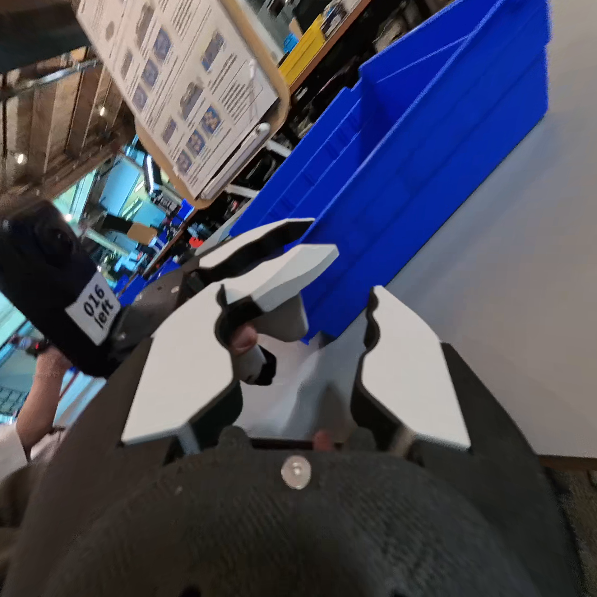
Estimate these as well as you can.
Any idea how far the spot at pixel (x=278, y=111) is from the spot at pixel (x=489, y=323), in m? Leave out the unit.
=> 0.464
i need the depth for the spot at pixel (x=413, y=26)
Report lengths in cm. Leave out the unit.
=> 175.1
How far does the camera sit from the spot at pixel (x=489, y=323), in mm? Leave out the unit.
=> 157
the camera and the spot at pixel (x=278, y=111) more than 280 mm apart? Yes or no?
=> yes
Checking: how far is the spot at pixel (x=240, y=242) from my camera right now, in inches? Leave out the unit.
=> 7.2
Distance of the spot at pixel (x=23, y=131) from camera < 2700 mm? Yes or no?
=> no
